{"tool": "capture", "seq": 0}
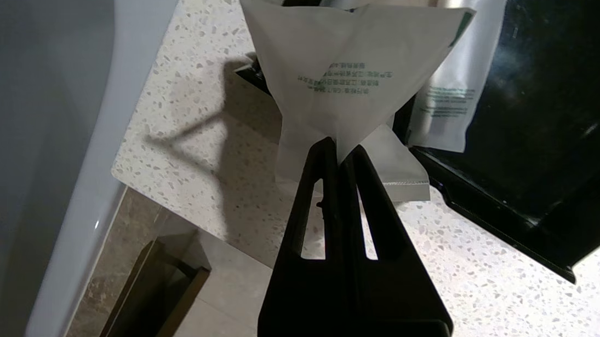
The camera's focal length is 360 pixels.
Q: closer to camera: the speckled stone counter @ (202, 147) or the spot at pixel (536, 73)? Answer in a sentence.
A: In the comparison between the speckled stone counter @ (202, 147) and the spot at pixel (536, 73), the closer to the camera is the spot at pixel (536, 73).
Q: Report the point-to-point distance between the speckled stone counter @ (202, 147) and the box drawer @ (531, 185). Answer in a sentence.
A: The straight-line distance between the speckled stone counter @ (202, 147) and the box drawer @ (531, 185) is 21.3 cm.
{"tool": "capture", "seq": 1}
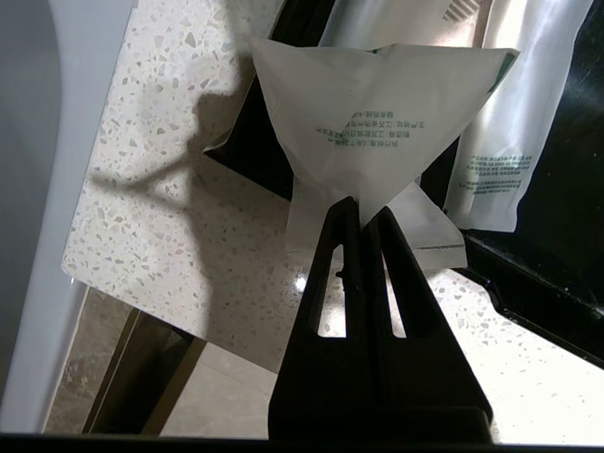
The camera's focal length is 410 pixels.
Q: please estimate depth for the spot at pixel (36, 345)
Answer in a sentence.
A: The spot at pixel (36, 345) lies at roughly 61.4 cm from the camera.
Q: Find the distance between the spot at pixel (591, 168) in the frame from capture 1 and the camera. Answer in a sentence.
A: Looking through the camera, the spot at pixel (591, 168) in the frame from capture 1 is about 17.1 cm away.
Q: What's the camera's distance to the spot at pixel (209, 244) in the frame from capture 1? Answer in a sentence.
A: Measured from the camera, the spot at pixel (209, 244) in the frame from capture 1 is 21.5 cm away.
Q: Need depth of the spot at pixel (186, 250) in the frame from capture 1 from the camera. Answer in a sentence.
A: The estimated depth of the spot at pixel (186, 250) in the frame from capture 1 from the camera is 21.9 cm.
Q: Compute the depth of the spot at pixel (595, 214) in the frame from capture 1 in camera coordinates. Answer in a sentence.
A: The spot at pixel (595, 214) in the frame from capture 1 lies at roughly 17.9 cm from the camera.
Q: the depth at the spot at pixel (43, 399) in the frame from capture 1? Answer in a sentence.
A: The distance from the camera to the spot at pixel (43, 399) in the frame from capture 1 is 67.1 cm.
